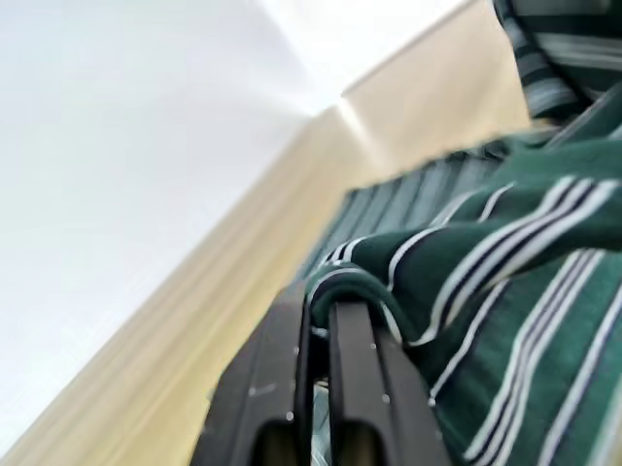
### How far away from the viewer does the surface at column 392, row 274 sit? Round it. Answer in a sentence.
The surface at column 392, row 274 is at a depth of 8 cm.

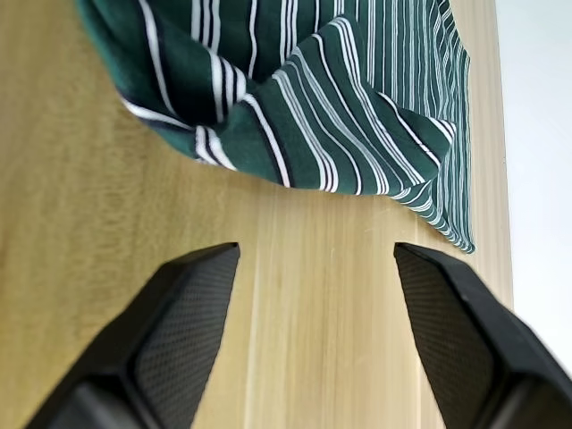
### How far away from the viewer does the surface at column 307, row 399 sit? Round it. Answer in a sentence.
The surface at column 307, row 399 is at a depth of 16 cm.

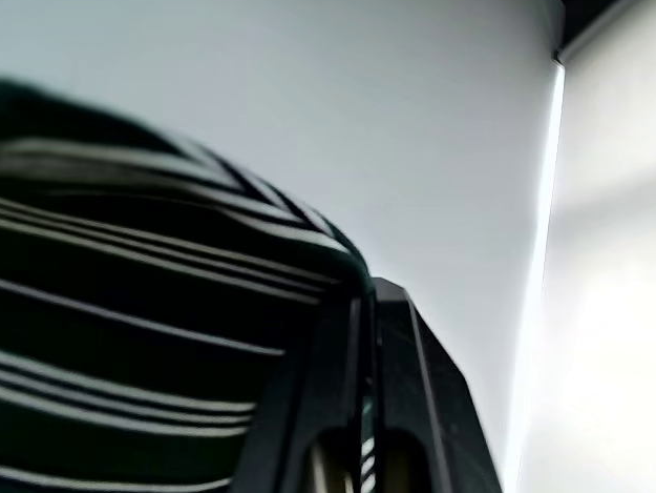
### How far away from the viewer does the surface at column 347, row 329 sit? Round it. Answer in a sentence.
The surface at column 347, row 329 is at a depth of 7 cm.

